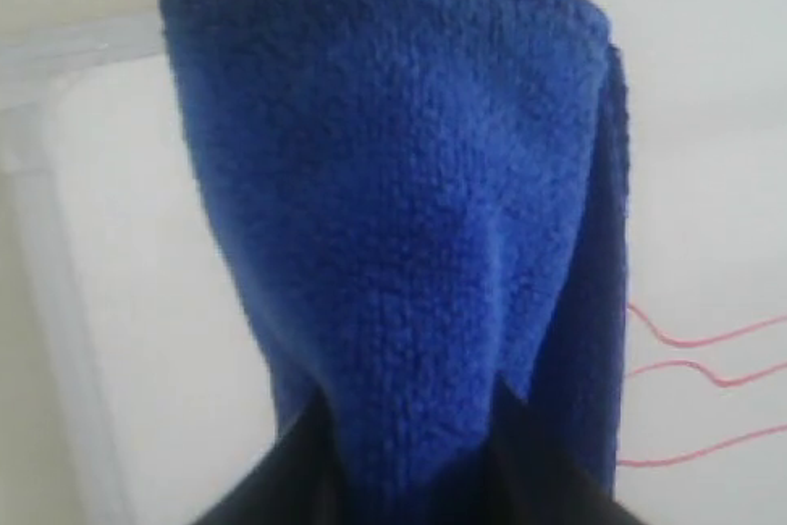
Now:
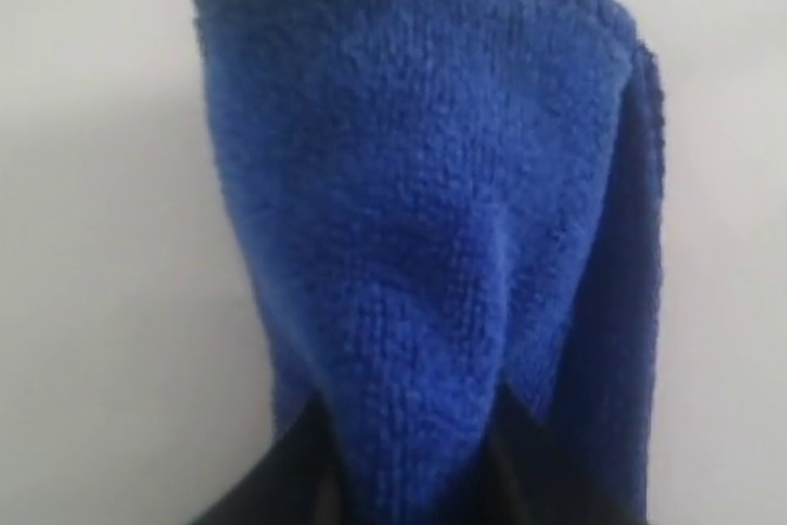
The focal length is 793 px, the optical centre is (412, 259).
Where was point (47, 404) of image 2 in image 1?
hidden
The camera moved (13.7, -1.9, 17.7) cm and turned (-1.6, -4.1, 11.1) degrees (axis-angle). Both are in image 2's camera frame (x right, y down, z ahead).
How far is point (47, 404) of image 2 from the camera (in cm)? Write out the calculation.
Same point in image 1: hidden, so can't triangulate
Estimated depth: about 14.2 cm
